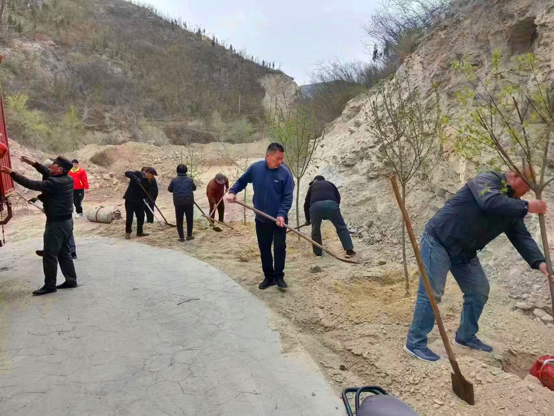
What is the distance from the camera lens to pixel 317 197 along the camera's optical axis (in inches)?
226

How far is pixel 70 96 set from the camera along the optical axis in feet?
93.0

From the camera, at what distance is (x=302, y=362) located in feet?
9.18

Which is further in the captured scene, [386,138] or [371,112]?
[371,112]

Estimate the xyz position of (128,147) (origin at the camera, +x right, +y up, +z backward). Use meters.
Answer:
(-8.35, 3.39, -19.48)

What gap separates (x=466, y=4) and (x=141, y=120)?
91.4 feet

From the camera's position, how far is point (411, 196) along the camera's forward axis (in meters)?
7.05

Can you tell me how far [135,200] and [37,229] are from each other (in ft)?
10.6

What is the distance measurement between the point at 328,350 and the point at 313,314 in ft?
2.11

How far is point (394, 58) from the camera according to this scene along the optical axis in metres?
11.5

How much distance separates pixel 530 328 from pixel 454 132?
4.19 meters

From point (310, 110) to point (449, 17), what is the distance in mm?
6139

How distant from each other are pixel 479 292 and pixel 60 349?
351cm

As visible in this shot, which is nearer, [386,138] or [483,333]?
[483,333]

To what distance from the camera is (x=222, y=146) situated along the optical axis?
96.6ft

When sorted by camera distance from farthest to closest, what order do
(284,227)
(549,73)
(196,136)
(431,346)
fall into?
(196,136) > (549,73) > (284,227) > (431,346)

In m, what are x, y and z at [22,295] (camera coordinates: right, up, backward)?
(-2.96, -1.02, -4.02)

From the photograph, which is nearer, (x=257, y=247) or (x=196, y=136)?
(x=257, y=247)

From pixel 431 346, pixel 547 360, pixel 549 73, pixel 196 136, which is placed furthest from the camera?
pixel 196 136

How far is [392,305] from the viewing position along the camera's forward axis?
157 inches

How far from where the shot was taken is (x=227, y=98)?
129ft

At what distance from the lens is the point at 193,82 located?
128ft

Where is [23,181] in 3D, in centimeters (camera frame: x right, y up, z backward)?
(-268, 28, -366)
